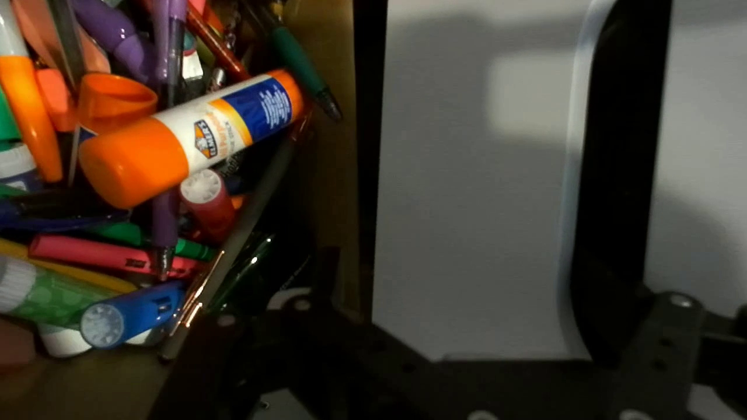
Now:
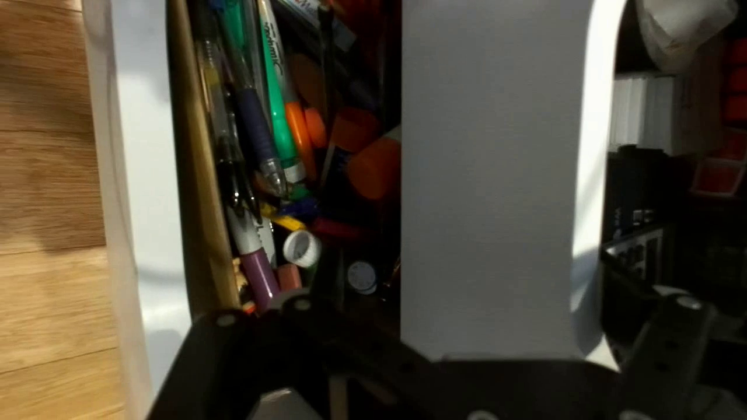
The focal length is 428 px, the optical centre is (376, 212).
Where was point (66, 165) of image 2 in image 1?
out of view
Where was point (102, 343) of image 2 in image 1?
out of view
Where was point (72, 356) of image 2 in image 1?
out of view
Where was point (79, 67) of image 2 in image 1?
out of view
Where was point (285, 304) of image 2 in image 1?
on the gripper
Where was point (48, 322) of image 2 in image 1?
out of view
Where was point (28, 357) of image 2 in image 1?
out of view
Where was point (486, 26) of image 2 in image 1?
out of view
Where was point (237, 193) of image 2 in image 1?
out of view
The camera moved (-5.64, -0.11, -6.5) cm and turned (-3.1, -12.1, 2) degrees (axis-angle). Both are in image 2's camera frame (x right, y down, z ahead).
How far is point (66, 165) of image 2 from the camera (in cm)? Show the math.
In image 1: out of view, so can't triangulate
Depth by eye ≈ 50.4 cm
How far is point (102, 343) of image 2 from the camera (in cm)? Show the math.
In image 1: out of view, so can't triangulate
Depth by eye ≈ 54.5 cm
